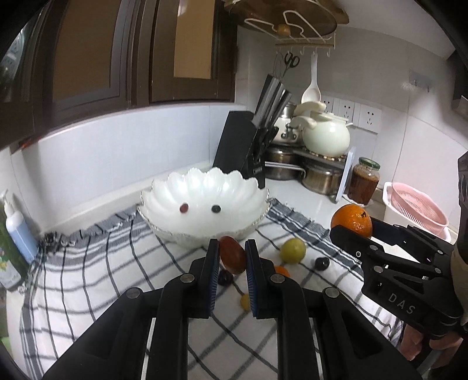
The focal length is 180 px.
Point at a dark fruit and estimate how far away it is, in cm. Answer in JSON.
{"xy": [231, 251], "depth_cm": 11.4}
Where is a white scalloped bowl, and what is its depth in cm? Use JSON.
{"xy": [244, 203], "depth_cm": 44.0}
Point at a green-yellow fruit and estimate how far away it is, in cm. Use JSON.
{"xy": [293, 250], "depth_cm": 29.0}
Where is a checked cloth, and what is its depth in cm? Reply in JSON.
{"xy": [116, 251], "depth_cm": 30.1}
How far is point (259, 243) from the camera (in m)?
0.349
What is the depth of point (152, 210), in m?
0.371
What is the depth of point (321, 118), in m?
0.422
